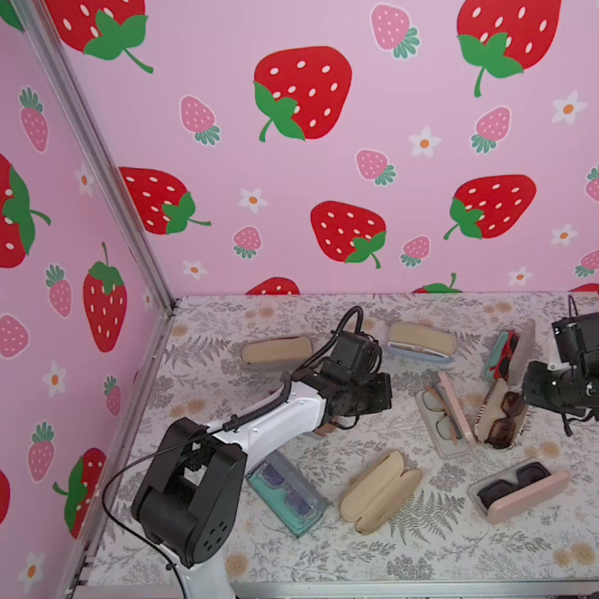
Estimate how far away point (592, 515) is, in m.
0.888
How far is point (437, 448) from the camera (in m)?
0.966
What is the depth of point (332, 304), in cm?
123.6
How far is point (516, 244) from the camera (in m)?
1.149
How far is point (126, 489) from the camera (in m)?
0.918
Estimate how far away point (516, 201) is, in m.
1.062
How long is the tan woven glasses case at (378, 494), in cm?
14.4
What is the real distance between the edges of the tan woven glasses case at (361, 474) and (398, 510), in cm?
9.4
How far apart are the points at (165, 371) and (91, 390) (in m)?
0.159
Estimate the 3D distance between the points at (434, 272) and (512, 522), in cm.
61.7
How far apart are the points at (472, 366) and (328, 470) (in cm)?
41.3
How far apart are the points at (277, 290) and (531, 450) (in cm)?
72.7
